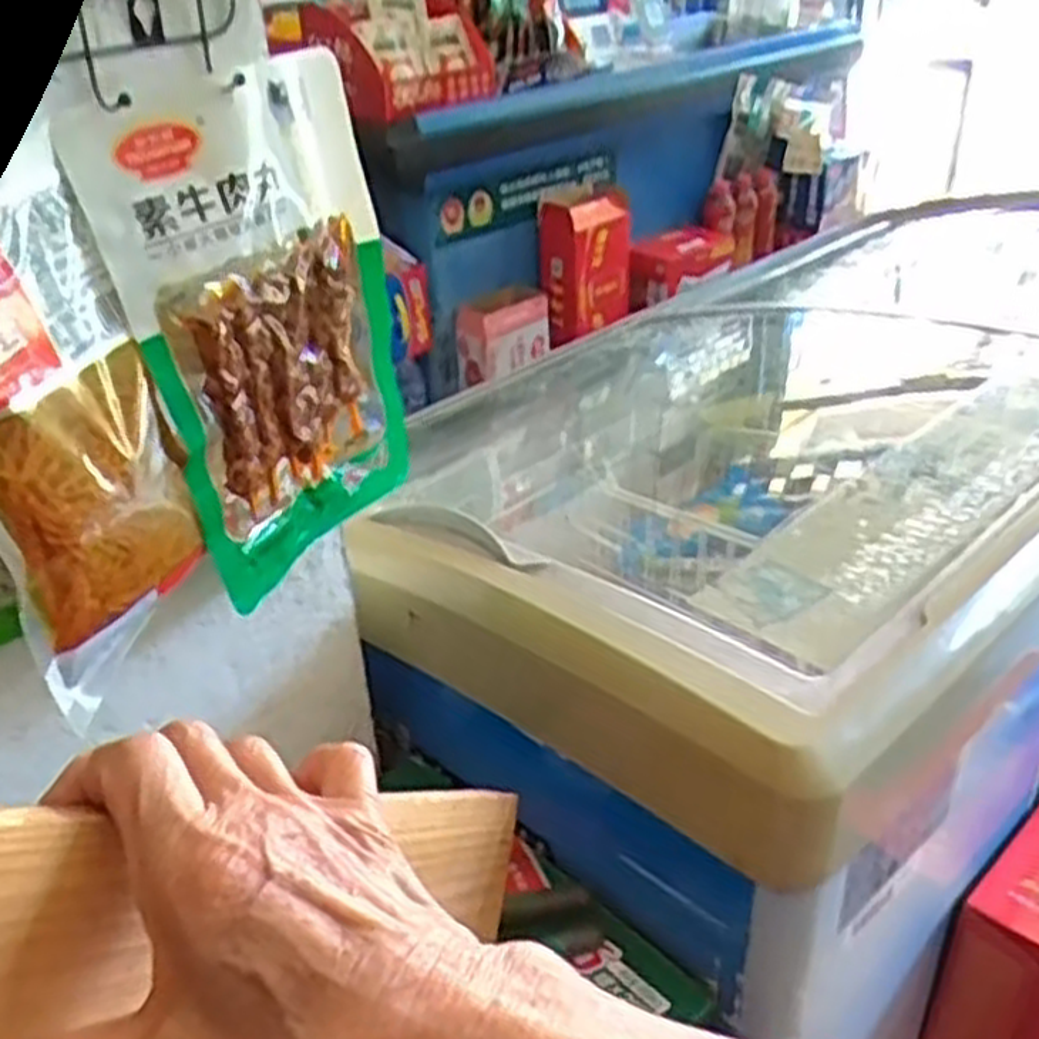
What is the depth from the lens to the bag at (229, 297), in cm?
57.0
